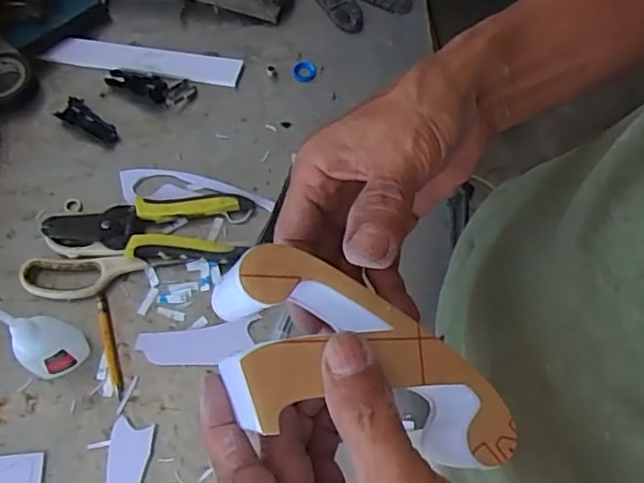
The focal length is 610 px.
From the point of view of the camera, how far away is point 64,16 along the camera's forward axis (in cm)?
62.0

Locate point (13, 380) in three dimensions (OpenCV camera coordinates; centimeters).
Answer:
(-24.4, 11.0, 47.9)

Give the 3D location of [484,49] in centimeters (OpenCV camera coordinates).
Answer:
(7.9, -9.3, 29.4)

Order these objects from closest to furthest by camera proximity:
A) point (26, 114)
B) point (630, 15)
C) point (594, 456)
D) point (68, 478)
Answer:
1. point (594, 456)
2. point (630, 15)
3. point (68, 478)
4. point (26, 114)

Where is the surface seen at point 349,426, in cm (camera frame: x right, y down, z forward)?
(1.0, 6.7, 21.8)

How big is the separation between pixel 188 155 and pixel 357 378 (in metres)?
0.39

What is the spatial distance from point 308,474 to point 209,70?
1.474 feet

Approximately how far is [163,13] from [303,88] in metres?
0.18

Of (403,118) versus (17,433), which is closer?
(403,118)

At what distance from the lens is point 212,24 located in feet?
2.07

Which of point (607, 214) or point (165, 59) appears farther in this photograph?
point (165, 59)

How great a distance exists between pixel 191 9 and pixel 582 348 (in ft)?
1.74

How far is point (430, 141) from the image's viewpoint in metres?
0.26

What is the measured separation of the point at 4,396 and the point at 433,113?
15.84 inches

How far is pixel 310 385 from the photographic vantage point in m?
0.23

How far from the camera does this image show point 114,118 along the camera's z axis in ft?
1.90

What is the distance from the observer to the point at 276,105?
1.935 ft

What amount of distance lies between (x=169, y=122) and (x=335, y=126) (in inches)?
13.11

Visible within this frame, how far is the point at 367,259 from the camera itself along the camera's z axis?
0.24m

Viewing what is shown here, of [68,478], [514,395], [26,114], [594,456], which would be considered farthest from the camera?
[26,114]

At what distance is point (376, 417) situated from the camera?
0.711 ft

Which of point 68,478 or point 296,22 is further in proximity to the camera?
point 296,22

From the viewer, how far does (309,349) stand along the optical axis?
23.6 centimetres
